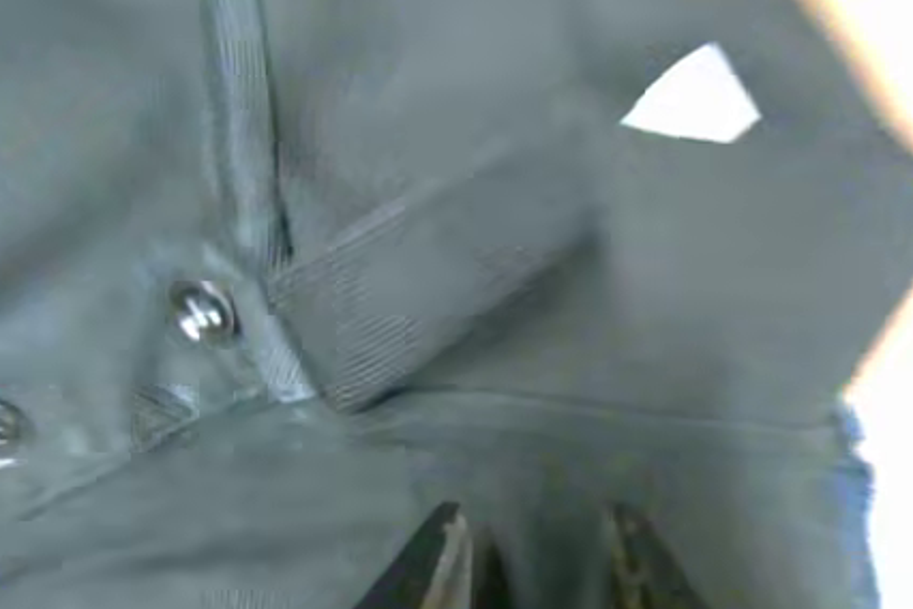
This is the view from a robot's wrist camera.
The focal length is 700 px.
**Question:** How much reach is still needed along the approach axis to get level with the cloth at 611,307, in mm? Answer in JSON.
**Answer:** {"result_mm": 57}

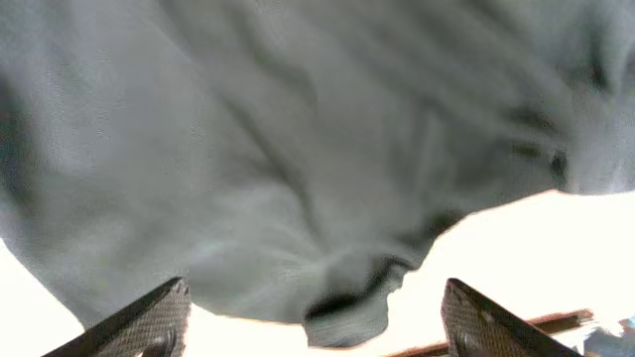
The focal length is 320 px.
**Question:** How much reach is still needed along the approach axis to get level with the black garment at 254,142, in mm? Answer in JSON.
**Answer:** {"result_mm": 117}

